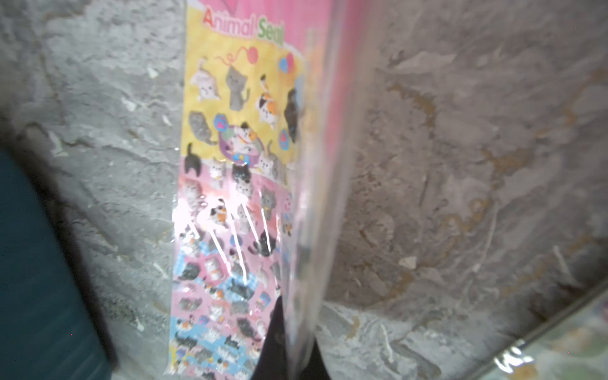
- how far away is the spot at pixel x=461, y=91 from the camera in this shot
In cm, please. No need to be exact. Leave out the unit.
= 6
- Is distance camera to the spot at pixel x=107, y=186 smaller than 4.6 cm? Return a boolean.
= false
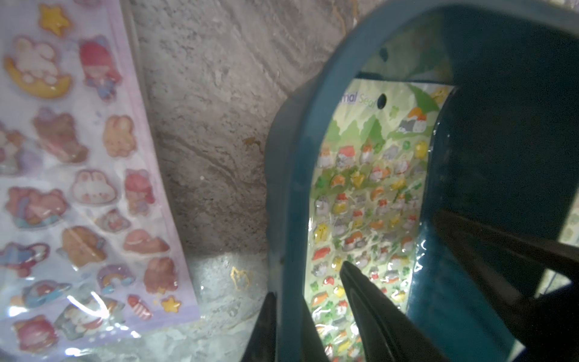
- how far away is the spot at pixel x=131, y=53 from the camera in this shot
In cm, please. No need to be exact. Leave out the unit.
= 8
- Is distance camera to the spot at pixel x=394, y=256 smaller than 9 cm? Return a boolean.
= false
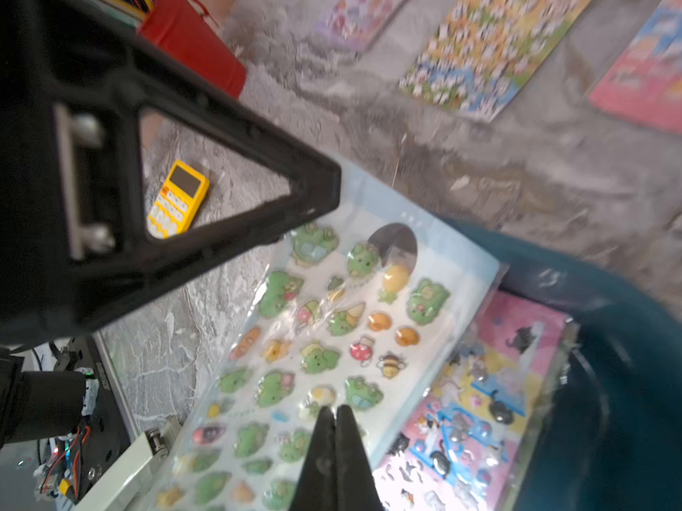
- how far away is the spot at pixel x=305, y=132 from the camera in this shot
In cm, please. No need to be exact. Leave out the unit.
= 30
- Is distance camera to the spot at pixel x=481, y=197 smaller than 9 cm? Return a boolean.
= false
